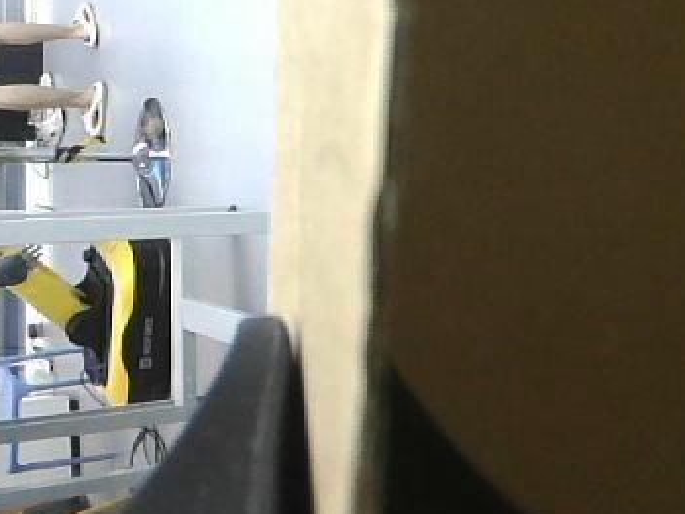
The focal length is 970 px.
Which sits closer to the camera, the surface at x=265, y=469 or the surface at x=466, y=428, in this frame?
the surface at x=265, y=469
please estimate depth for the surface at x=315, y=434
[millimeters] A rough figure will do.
95 millimeters
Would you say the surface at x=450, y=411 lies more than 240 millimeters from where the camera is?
no
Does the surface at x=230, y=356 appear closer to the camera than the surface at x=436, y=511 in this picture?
no
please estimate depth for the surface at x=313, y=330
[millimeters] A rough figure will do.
103 millimeters
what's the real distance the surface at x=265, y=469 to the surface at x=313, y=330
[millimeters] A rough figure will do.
21 millimeters
